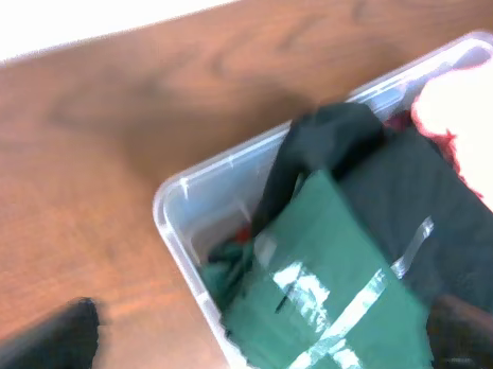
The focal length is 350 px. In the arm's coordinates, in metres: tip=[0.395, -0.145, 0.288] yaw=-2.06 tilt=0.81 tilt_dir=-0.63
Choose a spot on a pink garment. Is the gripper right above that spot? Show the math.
Pink garment: pixel (481, 112)
Where the gripper would land: (217, 313)
Error right in the picture ≈ 0.254 m
Error up in the picture ≈ 0.192 m
Picture right, in the arm's axes = (cos(yaw), sin(yaw)) = (cos(-2.06), sin(-2.06)) = (-0.470, -0.883)
Picture up, in the arm's axes = (-sin(yaw), cos(yaw)) = (0.883, -0.470)
Move = error right × picture right + error up × picture up = 0.254 × (-0.470, -0.883) + 0.192 × (0.883, -0.470) = (0.050, -0.315) m
Goal = tip + move = (0.395, -0.145) + (0.050, -0.315) = (0.445, -0.460) m
Distance to move = √(0.050² + (-0.315)²) = 0.319 m
Lined up (within 0.02 m)? 0.319 ≥ 0.02, so no
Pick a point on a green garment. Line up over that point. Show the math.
Green garment: pixel (312, 297)
Where the gripper would land: (217, 313)
Error right in the picture ≈ 0.066 m
Error up in the picture ≈ 0.012 m
Picture right, in the arm's axes = (cos(yaw), sin(yaw)) = (cos(-2.06), sin(-2.06)) = (-0.470, -0.883)
Picture up, in the arm's axes = (-sin(yaw), cos(yaw)) = (0.883, -0.470)
Move = error right × picture right + error up × picture up = 0.066 × (-0.470, -0.883) + 0.012 × (0.883, -0.470) = (-0.020, -0.064) m
Goal = tip + move = (0.395, -0.145) + (-0.020, -0.064) = (0.375, -0.209) m
Distance to move = √((-0.020)² + (-0.064)²) = 0.067 m
Lined up before the move (within 0.02 m)? 0.067 ≥ 0.02, so no
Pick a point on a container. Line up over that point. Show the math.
Container: pixel (206, 200)
Where the gripper would land: (217, 313)
Error right in the picture ≈ -0.013 m
Error up in the picture ≈ 0.102 m
Picture right, in the arm's axes = (cos(yaw), sin(yaw)) = (cos(-2.06), sin(-2.06)) = (-0.470, -0.883)
Picture up, in the arm's axes = (-sin(yaw), cos(yaw)) = (0.883, -0.470)
Move = error right × picture right + error up × picture up = -0.013 × (-0.470, -0.883) + 0.102 × (0.883, -0.470) = (0.096, -0.036) m
Goal = tip + move = (0.395, -0.145) + (0.096, -0.036) = (0.491, -0.181) m
Distance to move = √(0.096² + (-0.036)²) = 0.103 m
Lined up before the move (within 0.02 m)? 0.103 ≥ 0.02, so no
